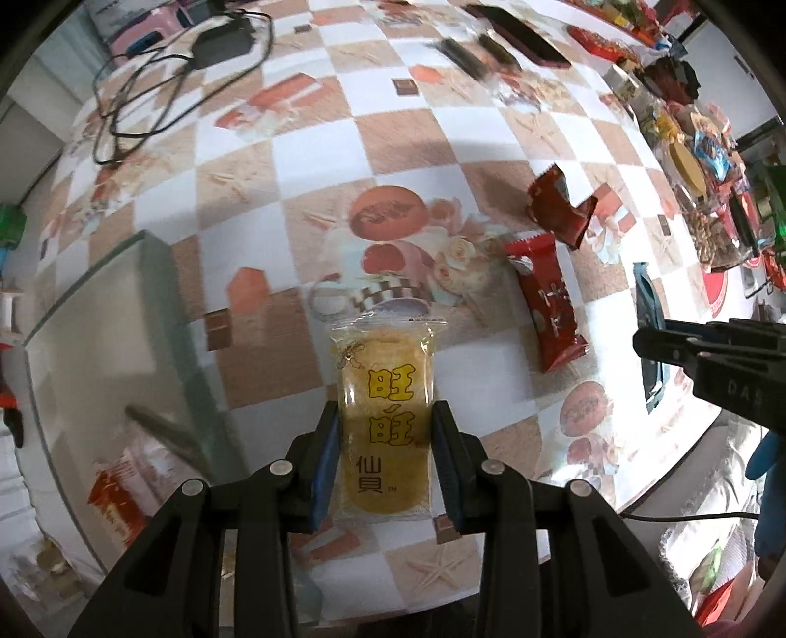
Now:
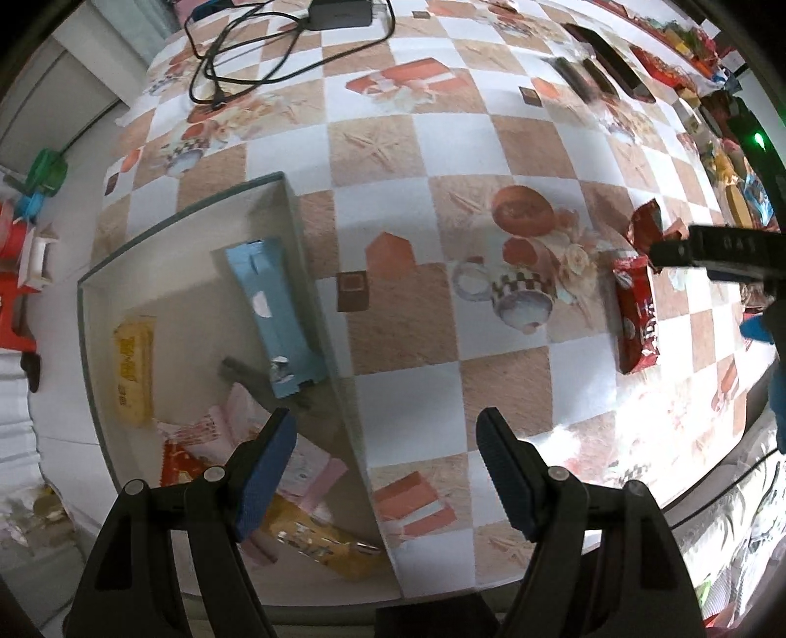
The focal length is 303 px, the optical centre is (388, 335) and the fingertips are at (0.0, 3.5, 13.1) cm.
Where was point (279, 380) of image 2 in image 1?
[171, 419]
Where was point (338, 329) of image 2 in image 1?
[210, 367]
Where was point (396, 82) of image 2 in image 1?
[261, 108]
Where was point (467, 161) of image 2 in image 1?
[324, 174]
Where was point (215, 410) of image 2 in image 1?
[127, 450]
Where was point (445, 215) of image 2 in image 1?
[298, 237]
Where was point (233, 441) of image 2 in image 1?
[143, 476]
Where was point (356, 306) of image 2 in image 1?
[222, 343]
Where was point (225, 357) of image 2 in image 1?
[132, 400]
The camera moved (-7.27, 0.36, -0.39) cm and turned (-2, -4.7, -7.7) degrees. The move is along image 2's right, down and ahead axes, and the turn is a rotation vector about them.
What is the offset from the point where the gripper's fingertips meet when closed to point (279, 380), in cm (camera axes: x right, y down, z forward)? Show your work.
Same point in image 1: (171, 419)
Lens distortion: too large to triangulate
Estimated depth ≈ 17.8 cm
Right of the camera ≈ -6.7 cm
Down from the camera ≈ 2.8 cm
Offset = (right, down, depth) - fingertips = (-6.7, 2.8, 17.8) - (0.0, 3.5, 13.1) = (-6.7, -0.7, 4.7) cm
Is that point where the fingertips would close? no
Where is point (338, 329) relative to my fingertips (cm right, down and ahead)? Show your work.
Same point in image 1: (210, 367)
Lens distortion: too large to triangulate
Estimated depth ≈ 18.8 cm
Right of the camera = (x - centre x) × depth / focal length = (338 - 388) × 18.8 / 303 = -3.1 cm
Down from the camera = (y - centre y) × depth / focal length = (329 - 335) × 18.8 / 303 = -0.4 cm
Offset = (right, down, depth) - fingertips = (-3.1, -0.4, 18.8) - (0.0, 3.5, 13.1) = (-3.1, -3.9, 5.7) cm
Is that point where the fingertips would close? no
